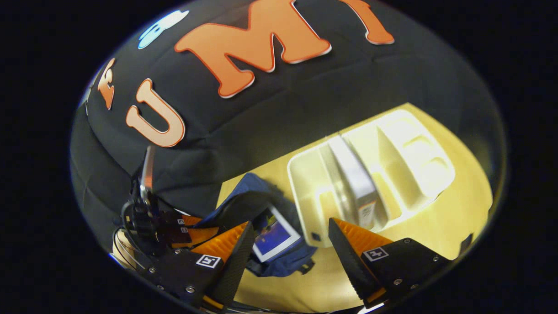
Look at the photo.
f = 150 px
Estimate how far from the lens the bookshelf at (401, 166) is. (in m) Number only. 0.245
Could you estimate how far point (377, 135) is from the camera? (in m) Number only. 0.303
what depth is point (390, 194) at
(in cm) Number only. 31.8
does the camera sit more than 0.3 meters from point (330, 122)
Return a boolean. True
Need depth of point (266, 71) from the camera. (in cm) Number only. 33.0
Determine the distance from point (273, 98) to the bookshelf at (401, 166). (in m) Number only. 0.409
